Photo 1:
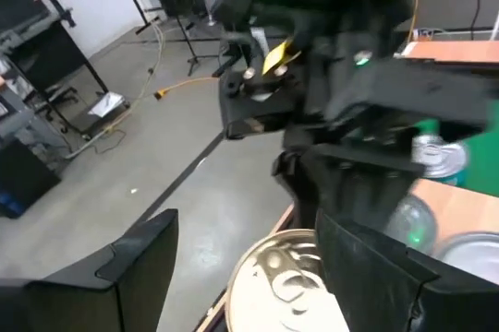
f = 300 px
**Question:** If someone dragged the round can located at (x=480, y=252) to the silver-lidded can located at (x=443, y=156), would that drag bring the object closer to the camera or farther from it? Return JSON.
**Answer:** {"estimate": "farther"}

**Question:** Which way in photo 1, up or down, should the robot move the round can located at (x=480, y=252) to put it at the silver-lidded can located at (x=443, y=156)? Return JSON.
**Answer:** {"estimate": "up"}

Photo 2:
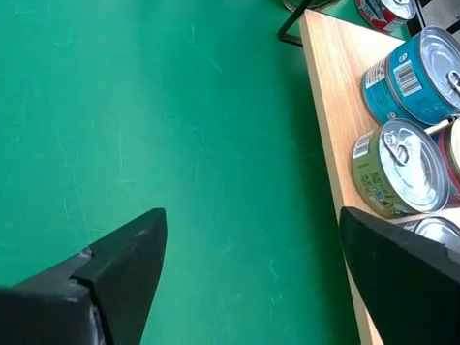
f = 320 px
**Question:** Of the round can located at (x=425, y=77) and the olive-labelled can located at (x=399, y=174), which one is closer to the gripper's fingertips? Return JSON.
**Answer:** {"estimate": "olive-labelled can"}

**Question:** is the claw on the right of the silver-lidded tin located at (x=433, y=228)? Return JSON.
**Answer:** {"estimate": false}

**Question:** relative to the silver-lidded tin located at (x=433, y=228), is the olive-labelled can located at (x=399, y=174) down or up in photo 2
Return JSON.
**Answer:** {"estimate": "up"}

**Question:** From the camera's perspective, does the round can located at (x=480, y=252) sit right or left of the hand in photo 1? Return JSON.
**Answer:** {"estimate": "right"}

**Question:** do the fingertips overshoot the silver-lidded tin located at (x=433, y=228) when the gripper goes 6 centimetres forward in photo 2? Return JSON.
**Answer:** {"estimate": false}

